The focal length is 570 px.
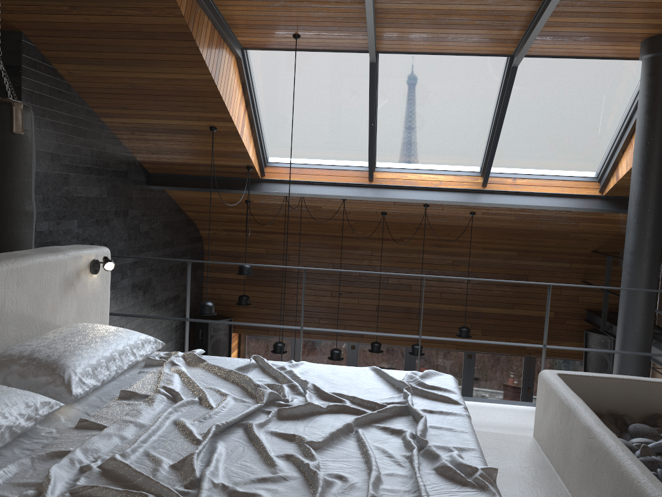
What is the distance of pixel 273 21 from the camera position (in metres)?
4.94

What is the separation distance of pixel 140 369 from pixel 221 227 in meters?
6.29

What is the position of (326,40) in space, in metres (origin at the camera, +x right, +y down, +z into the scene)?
(-0.04, -1.90, 5.27)

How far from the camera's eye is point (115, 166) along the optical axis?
6116mm

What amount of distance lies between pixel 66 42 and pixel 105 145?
145 centimetres

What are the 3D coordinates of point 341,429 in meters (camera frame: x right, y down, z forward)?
(0.04, 0.63, 1.97)

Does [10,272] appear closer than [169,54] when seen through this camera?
Yes

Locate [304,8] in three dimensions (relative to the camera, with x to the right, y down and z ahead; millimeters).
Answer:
(-217, -1934, 4639)

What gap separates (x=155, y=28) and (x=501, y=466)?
3.77 m

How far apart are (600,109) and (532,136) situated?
705 mm

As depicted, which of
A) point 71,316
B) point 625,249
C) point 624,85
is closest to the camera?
point 71,316

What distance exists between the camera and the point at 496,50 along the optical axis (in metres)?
5.24

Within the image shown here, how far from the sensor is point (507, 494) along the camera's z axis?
98.0 inches

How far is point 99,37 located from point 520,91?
392cm

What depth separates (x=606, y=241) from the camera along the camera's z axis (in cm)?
788

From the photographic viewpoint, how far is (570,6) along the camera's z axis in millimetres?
4333

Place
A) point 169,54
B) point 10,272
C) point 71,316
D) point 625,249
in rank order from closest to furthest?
point 10,272 < point 71,316 < point 169,54 < point 625,249

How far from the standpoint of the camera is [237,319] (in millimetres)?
9283

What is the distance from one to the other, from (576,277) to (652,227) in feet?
13.2

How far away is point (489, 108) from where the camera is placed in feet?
19.6

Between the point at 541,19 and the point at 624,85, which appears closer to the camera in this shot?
the point at 541,19

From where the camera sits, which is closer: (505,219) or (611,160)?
(611,160)

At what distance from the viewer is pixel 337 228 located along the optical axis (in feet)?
27.4
